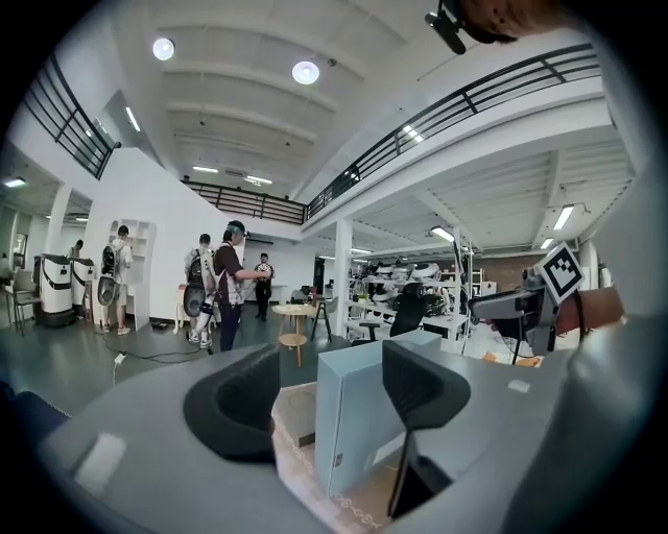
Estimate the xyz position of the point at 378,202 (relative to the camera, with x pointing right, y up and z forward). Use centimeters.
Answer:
(71.0, 99.7, 234.4)

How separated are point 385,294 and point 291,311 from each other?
4.688ft

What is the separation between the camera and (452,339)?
1266 millimetres

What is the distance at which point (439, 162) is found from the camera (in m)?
1.399

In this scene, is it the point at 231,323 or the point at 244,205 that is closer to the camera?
the point at 231,323

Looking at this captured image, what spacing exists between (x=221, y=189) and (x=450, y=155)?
18.001 feet

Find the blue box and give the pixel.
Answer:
(368,408)

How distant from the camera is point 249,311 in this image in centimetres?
410.3

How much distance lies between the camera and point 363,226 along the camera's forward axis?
394.6 centimetres

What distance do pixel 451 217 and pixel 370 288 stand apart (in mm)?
2291

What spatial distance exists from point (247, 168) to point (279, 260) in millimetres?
4705

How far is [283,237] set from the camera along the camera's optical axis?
4.843 m

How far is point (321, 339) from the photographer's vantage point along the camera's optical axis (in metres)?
2.698

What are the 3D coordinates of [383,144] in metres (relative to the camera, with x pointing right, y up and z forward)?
(1.009, 2.450, 2.634)

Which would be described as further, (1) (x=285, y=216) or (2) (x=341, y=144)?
(1) (x=285, y=216)

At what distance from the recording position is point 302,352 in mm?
2146

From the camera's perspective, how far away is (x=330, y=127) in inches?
170.67

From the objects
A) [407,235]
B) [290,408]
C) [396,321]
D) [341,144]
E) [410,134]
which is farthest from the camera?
[407,235]
